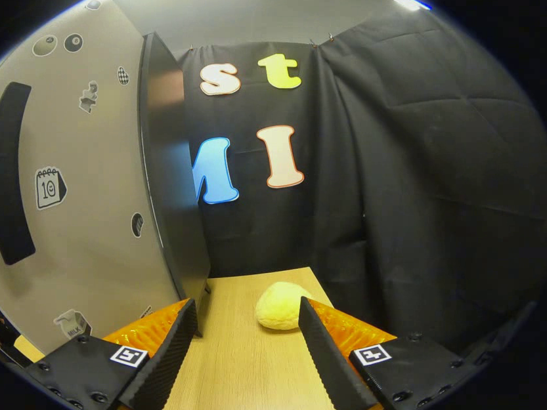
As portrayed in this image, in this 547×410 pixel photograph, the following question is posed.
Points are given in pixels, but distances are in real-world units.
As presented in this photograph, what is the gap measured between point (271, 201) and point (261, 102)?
508mm

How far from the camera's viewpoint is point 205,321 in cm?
50.1

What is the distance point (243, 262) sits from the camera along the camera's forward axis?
2.773ft

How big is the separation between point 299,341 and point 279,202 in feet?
1.956

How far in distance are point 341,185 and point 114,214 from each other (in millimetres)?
825

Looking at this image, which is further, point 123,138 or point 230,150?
point 230,150

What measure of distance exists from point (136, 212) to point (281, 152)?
0.679 m

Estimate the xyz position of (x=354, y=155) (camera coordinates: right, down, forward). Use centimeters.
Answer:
(34.7, -23.6, 81.9)

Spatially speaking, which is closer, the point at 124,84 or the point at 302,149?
the point at 124,84

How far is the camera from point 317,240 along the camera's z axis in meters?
0.929

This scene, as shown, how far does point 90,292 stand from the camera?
142mm

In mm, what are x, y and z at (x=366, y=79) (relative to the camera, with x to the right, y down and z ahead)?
(416, -605, 677)

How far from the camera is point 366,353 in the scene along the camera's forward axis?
6.3 centimetres

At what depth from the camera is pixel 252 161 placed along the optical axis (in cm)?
82.8

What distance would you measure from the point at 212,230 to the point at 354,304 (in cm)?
77.5

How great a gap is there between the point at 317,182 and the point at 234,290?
1.979 ft

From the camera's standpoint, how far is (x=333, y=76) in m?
0.839

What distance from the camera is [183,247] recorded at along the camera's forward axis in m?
0.430

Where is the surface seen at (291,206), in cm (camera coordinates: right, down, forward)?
(7.8, 0.9, 87.5)

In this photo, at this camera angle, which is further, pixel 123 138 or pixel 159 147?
pixel 159 147

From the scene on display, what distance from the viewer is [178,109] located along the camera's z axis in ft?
1.677

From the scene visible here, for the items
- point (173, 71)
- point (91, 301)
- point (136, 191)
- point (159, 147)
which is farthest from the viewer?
point (173, 71)

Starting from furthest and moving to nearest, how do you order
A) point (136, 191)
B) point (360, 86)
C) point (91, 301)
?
point (360, 86) → point (136, 191) → point (91, 301)
